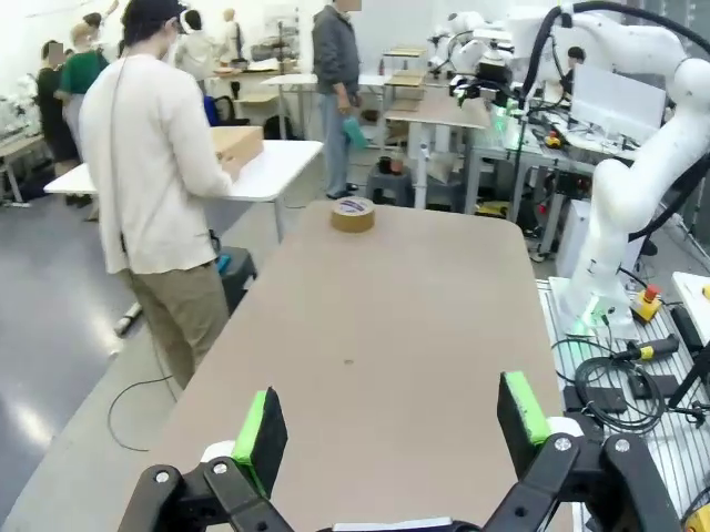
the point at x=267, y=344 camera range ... 2.2 feet
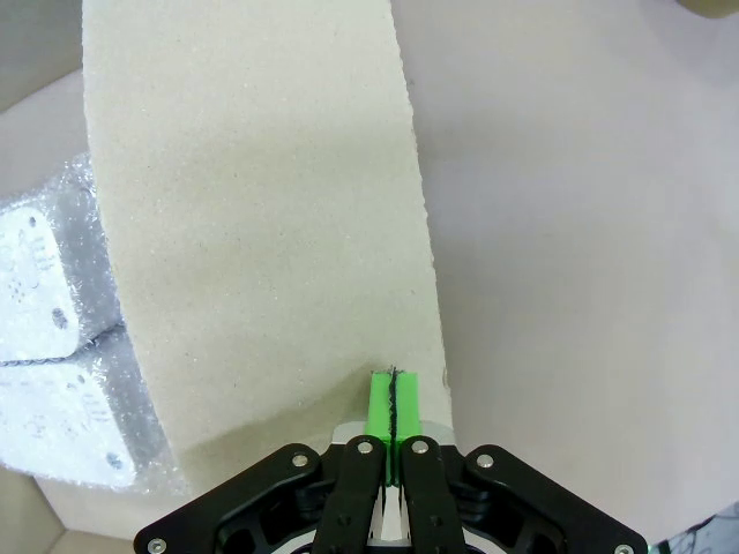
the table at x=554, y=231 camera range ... 0.7 feet
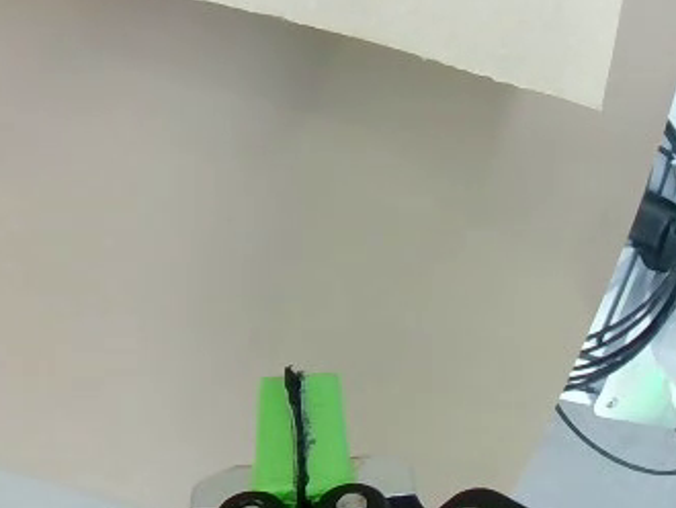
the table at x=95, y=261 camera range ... 1.4 feet
